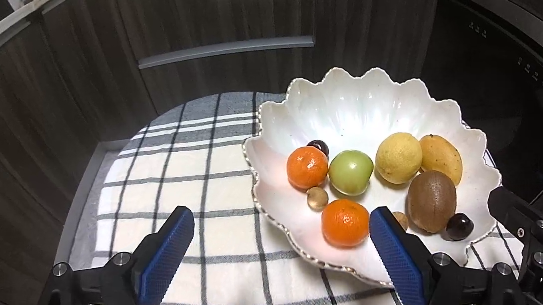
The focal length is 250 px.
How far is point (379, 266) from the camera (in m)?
0.20
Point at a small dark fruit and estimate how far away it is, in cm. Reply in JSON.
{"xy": [460, 225], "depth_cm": 17.8}
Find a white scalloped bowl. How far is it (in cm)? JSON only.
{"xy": [347, 111], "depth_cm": 33.5}
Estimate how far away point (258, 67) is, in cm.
77.3
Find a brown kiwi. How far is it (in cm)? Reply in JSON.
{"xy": [432, 198], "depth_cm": 20.4}
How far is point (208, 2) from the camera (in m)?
0.60
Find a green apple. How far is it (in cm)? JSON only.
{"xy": [352, 167], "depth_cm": 23.9}
